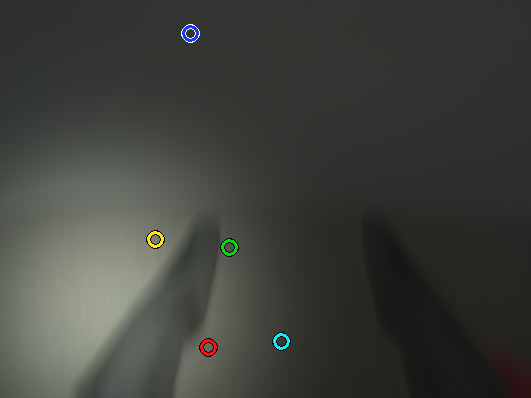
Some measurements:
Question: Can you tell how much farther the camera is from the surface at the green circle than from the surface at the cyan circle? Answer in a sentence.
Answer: The surface at the green circle sits 121 mm further back.

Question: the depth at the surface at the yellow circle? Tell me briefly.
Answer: 436 mm.

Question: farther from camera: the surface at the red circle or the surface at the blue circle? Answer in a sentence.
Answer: The surface at the blue circle is farther.

